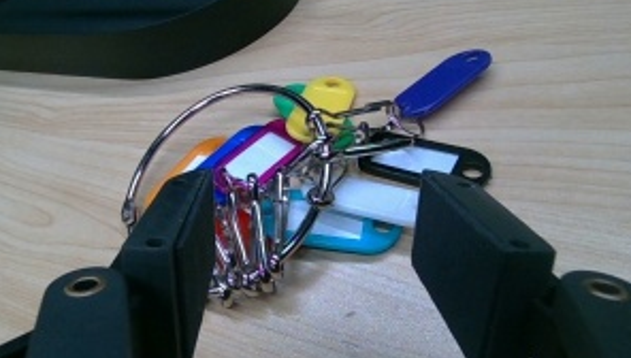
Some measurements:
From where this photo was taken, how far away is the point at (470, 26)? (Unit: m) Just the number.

0.22

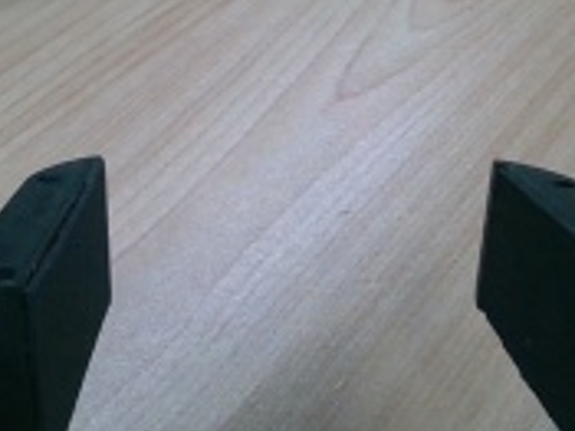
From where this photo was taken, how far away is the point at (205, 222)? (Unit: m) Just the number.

0.15

